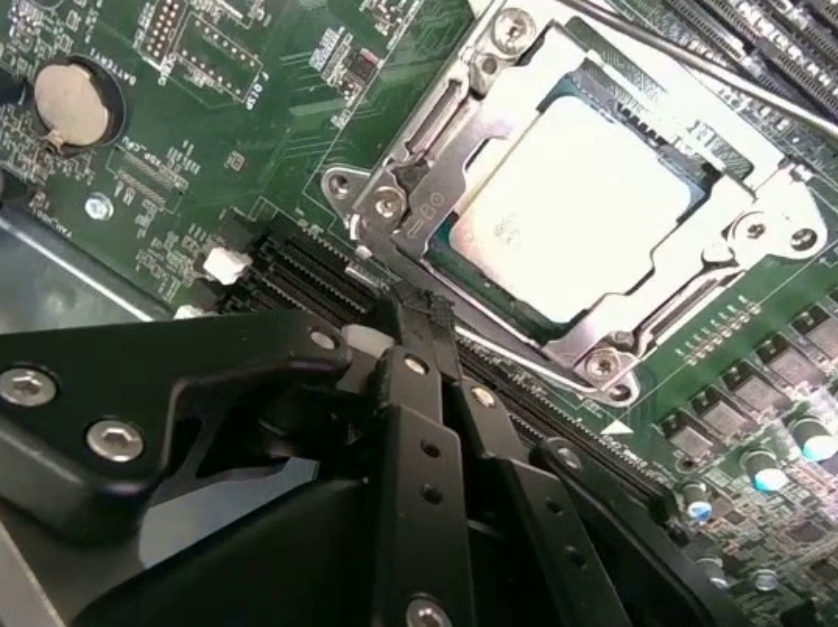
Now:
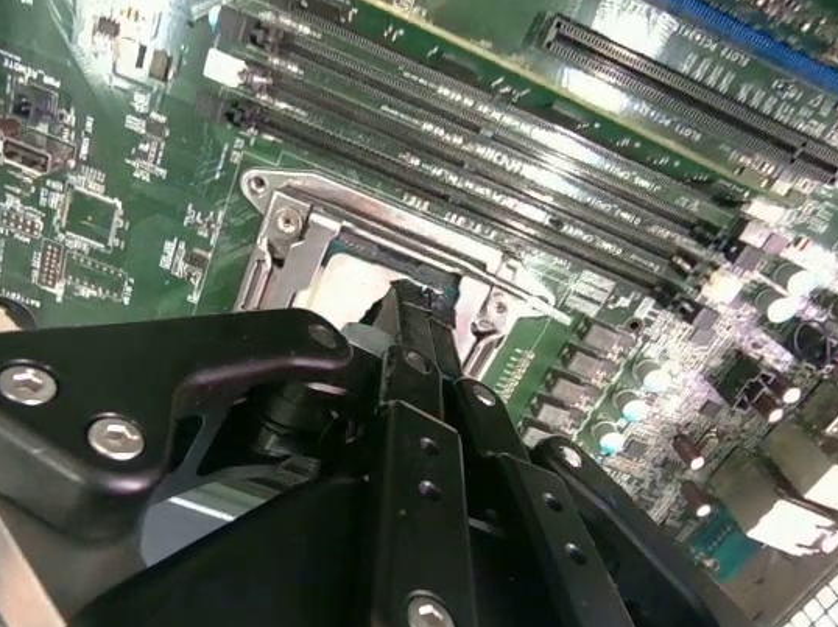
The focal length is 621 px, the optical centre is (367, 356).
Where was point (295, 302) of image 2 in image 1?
[481, 155]
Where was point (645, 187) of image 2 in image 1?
out of view
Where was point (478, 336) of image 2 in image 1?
[706, 267]
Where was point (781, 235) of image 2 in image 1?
out of view
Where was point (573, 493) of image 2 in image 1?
on the gripper
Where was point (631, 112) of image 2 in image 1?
out of view
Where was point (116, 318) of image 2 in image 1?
[229, 124]
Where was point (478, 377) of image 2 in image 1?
[681, 320]
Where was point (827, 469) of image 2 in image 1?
out of view
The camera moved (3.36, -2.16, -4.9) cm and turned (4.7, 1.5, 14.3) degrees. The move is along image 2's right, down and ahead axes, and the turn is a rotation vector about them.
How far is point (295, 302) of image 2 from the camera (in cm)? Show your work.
In image 1: (481, 155)
Lens distortion: small
Without the rotation = (481, 155) rotated by (-4.7, -1.5, -14.3) degrees = (416, 191)
Shift in x = 416 − 295 = 121 px
Pixels from centre = 416 − 367 = 49 px
Depth = (focal length × move right − pixels from centre × move ahead) / shift = (621 × 3.36 − 49 × (-4.9)) / 121 = (2086.56 − (-240.1)) / 121 = 2326.66 / 121 = 19.2 cm
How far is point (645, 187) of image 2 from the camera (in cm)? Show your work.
In image 1: out of view, so can't triangulate
Depth by eye ≈ 17.7 cm
